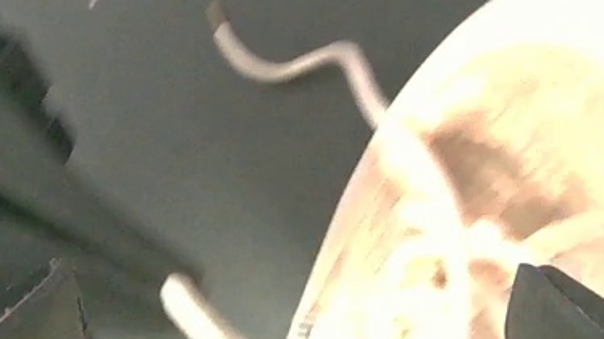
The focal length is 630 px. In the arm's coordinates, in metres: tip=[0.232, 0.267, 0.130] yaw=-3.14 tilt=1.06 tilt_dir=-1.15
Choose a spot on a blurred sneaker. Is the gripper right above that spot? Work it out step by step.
Blurred sneaker: at (575, 159)
Spot straight below the gripper: (481, 334)
Gap right in the image ≈ 0.026 m
Gap up in the image ≈ 0.041 m
Image right, in the arm's axes = (cos(yaw), sin(yaw)) = (cos(-3.14), sin(-3.14)) = (-1.000, -0.002)
Image up, in the arm's axes = (-sin(yaw), cos(yaw)) = (0.002, -1.000)
Move = gap right × image right + gap up × image up = 0.026 × (-1.000, -0.002) + 0.041 × (0.002, -1.000) = (-0.026, -0.041) m
Goal = tip + move = (0.232, 0.267) + (-0.026, -0.041) = (0.206, 0.226) m
Distance to move = √((-0.026)² + (-0.041)²) = 0.049 m
Lined up (within 0.02 m)? 0.049 ≥ 0.02, so no
